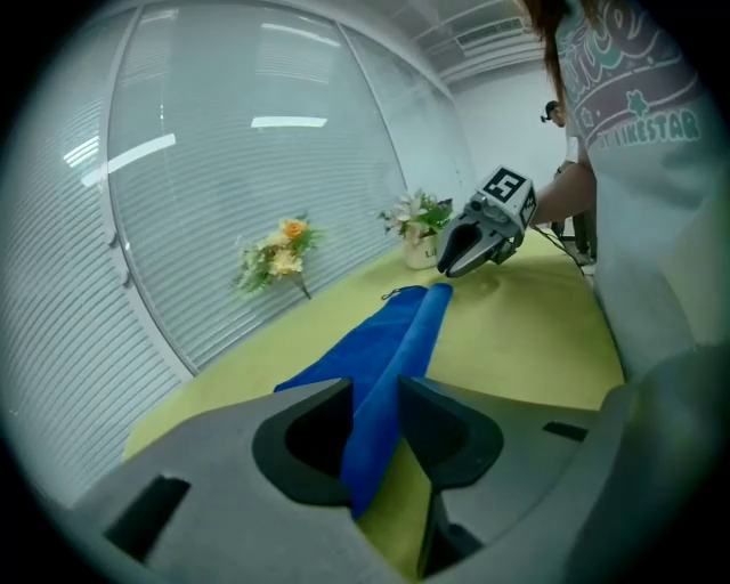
Prompt: What's the 3D distance the spot at pixel column 510, row 331 to the slatted blinds near column 227, row 171, in metres? Return JSON.
Response: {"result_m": 0.661}

Prompt: Can you tell me which is farther away, the slatted blinds near column 227, row 171 or the spot at pixel column 294, row 164? Return JSON.
Response: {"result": "spot at pixel column 294, row 164"}

Prompt: distance the spot at pixel column 359, row 180 and the spot at pixel column 383, row 145
Measure in metres. Return JSON.
Response: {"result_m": 0.298}

